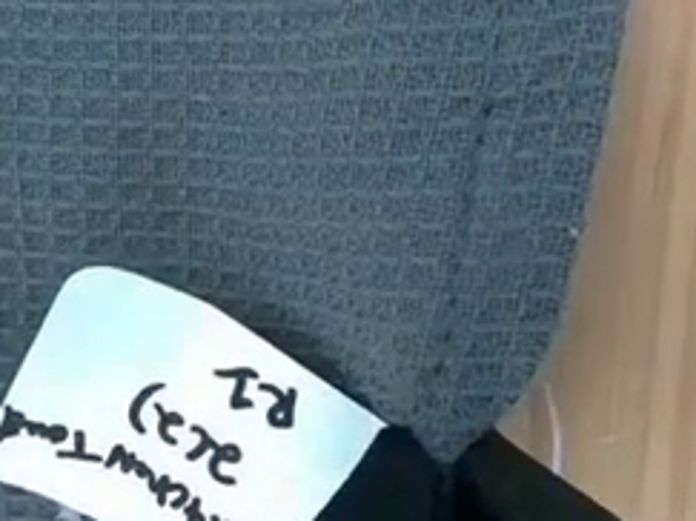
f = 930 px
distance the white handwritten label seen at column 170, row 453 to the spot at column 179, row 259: 2.5 cm
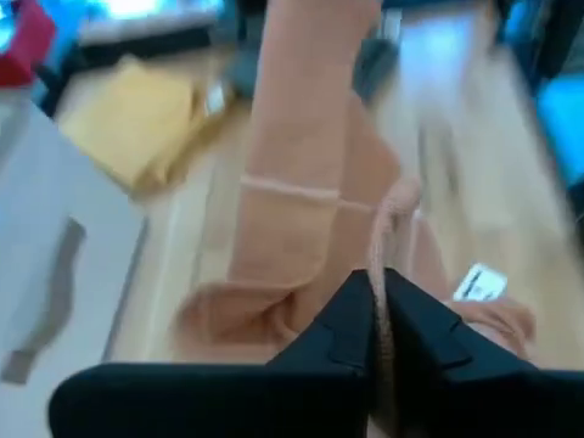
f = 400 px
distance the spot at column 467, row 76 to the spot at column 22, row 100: 50.2 cm
